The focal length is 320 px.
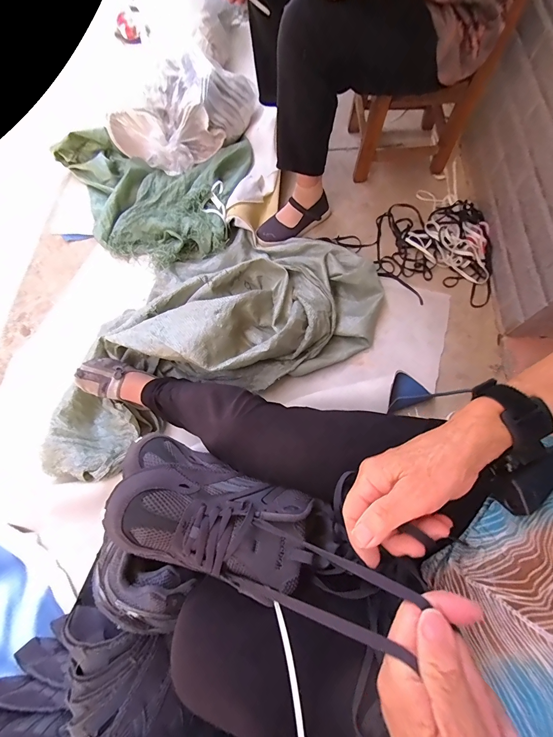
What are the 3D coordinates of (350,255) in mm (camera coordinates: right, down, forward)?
(196, -298, 854)

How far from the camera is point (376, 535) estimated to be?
232mm

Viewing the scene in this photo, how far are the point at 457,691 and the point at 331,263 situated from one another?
775mm

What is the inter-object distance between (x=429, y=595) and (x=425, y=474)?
7.5cm

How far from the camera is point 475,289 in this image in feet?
2.870

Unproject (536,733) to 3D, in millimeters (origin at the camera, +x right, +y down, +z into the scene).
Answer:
(187, 262, 232)

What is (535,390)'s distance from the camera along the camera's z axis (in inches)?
9.81

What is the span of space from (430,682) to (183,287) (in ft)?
2.584

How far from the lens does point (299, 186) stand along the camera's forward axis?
0.873 metres

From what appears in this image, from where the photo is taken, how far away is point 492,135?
903 mm

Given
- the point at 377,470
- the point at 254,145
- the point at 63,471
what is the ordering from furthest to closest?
the point at 254,145, the point at 63,471, the point at 377,470

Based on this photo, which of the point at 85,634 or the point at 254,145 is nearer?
the point at 85,634

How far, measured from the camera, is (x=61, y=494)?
0.727 m

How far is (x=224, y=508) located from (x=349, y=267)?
2.346ft

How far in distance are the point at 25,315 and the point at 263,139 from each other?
0.926m

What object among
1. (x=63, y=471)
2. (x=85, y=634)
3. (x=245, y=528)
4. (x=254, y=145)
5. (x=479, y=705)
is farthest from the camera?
(x=254, y=145)

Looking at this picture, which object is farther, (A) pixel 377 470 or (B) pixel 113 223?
(B) pixel 113 223

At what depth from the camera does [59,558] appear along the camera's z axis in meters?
0.689

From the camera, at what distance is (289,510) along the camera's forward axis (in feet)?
1.134

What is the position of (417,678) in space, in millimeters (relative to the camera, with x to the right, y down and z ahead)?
(80, 175, 183)

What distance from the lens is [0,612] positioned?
0.649 metres

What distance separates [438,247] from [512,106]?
0.369m

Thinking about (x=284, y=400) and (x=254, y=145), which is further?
(x=254, y=145)
